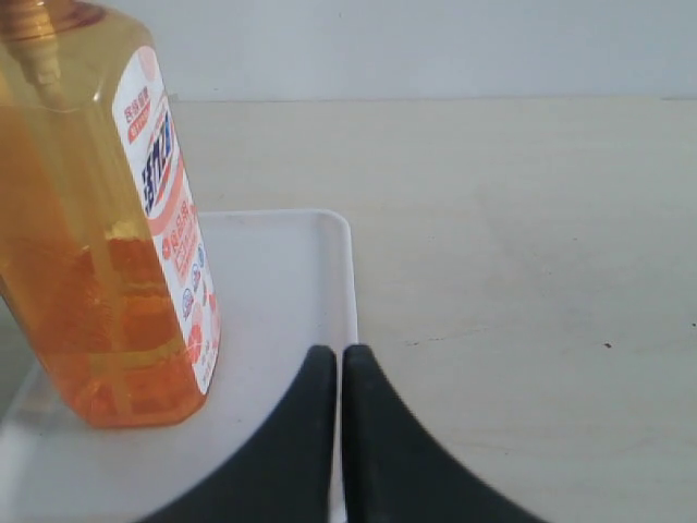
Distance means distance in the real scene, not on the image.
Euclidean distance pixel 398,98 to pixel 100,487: 54.7 centimetres
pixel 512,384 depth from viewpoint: 33.1 centimetres
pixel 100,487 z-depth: 28.5 centimetres
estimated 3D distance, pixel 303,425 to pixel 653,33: 71.1 centimetres
